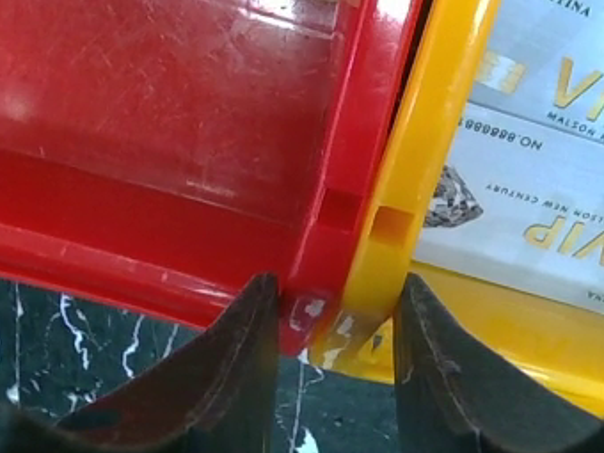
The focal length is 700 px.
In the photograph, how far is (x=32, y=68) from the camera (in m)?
0.196

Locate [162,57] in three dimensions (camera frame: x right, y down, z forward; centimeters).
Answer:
(-3.8, -4.7, 19.3)

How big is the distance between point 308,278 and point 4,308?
0.439 feet

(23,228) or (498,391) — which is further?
(23,228)

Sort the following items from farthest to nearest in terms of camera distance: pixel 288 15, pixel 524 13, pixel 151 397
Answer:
1. pixel 288 15
2. pixel 524 13
3. pixel 151 397

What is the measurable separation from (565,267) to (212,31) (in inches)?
4.68

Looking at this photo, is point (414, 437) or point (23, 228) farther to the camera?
point (23, 228)

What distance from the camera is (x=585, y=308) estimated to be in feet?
0.658

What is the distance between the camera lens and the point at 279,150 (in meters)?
0.198

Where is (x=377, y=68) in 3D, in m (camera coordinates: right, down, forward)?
(0.013, -0.026, 0.113)

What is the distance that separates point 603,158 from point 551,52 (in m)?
0.033

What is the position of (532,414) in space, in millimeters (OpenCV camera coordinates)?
(25, 21, 76)

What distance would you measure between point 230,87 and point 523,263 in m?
0.096

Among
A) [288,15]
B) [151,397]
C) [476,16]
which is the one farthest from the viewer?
[288,15]

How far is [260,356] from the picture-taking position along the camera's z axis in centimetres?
10.7

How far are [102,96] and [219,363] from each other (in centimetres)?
12.3

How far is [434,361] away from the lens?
0.096 meters

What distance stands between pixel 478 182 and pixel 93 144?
0.108 metres

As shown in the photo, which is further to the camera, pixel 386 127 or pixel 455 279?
pixel 455 279

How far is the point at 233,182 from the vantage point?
20.1 cm

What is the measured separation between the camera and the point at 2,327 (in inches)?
8.90

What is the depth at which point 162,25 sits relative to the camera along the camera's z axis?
0.190m

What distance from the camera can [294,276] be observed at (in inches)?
5.12
